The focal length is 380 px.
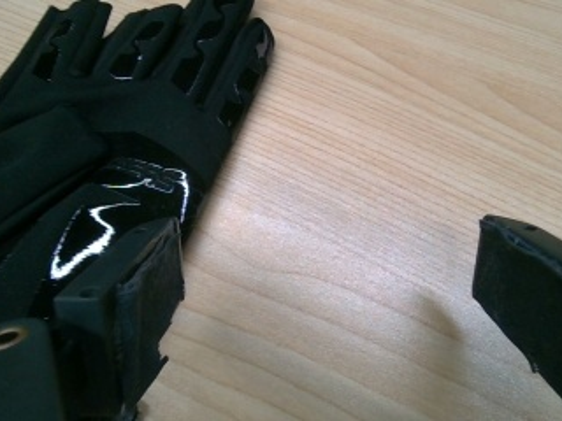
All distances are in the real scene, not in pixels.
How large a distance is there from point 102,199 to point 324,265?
7.1 centimetres

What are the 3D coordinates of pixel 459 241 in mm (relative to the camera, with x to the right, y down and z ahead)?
(58, 10, 121)

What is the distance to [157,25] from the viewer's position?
0.514ft

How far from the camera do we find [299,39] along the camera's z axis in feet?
0.56

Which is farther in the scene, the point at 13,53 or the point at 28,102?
the point at 13,53

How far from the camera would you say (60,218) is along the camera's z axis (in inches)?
4.39

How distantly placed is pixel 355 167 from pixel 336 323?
0.06m

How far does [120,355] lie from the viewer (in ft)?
0.21

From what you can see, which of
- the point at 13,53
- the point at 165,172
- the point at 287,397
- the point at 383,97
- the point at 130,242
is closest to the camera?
the point at 130,242

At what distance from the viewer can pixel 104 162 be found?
5.06 inches

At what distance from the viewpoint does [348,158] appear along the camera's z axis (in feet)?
0.46

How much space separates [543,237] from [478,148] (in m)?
0.07

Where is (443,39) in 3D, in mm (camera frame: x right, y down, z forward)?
(73, -77, 168)

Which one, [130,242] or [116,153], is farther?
[116,153]

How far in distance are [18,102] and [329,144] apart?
0.374ft

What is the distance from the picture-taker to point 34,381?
0.05 m

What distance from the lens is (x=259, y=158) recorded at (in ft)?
0.46

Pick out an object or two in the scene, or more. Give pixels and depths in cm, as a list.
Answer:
- glove (55, 176): 12.1 cm
